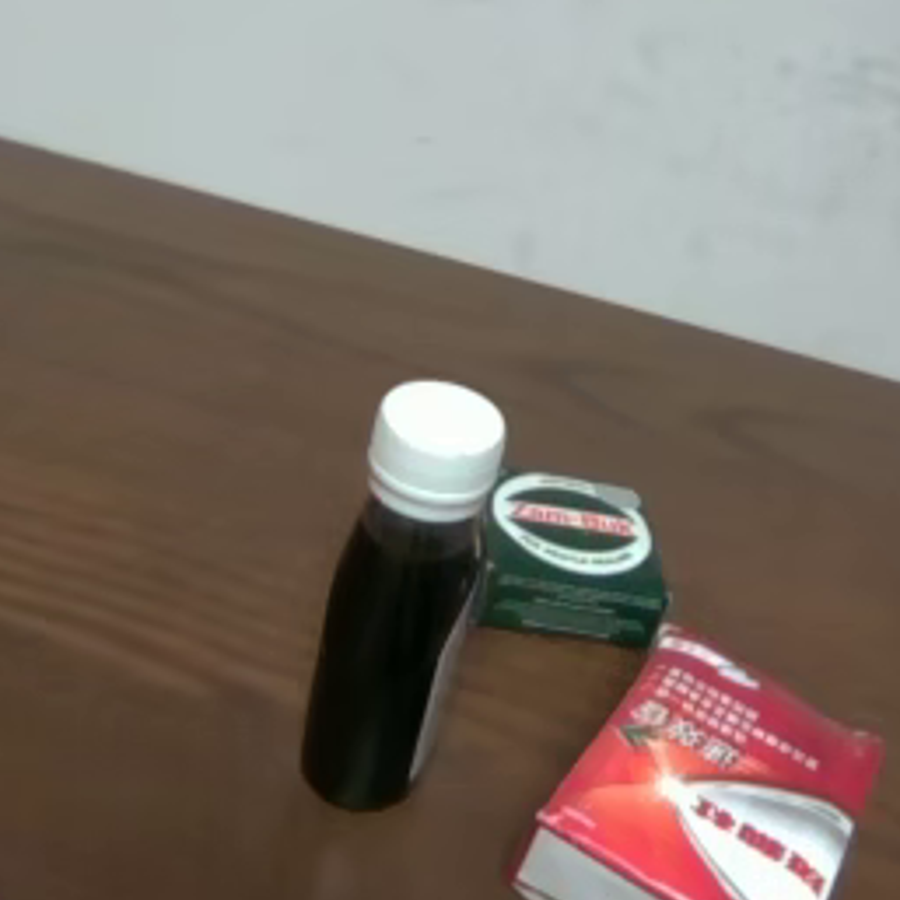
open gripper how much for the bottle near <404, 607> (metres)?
0.036
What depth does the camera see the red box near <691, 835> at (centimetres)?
27.4
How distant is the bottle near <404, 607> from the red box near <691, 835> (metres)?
0.089
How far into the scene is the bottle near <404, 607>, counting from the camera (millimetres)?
266
